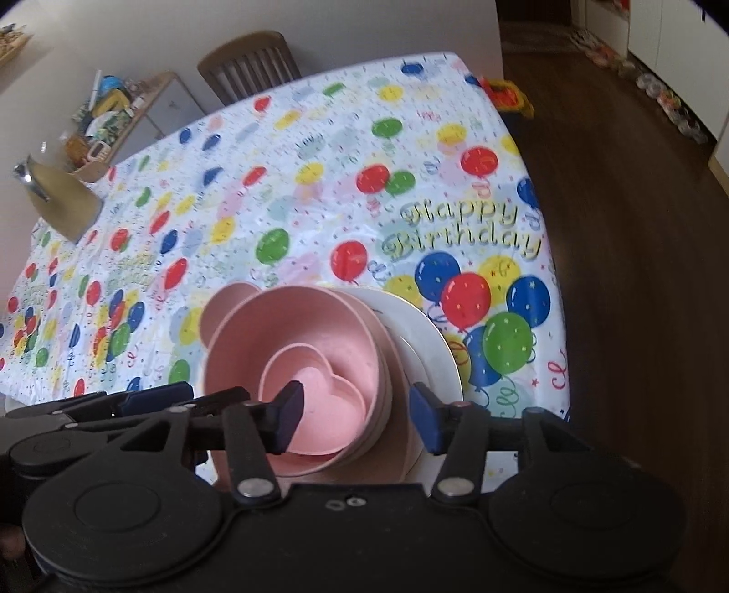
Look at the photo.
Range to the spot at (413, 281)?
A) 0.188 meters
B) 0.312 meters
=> B)
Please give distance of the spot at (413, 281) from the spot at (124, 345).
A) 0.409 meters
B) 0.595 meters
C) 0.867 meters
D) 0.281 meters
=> A)
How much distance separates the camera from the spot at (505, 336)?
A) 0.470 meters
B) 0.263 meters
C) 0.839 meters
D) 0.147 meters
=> B)
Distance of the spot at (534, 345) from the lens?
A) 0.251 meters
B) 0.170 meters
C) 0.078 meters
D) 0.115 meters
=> A)
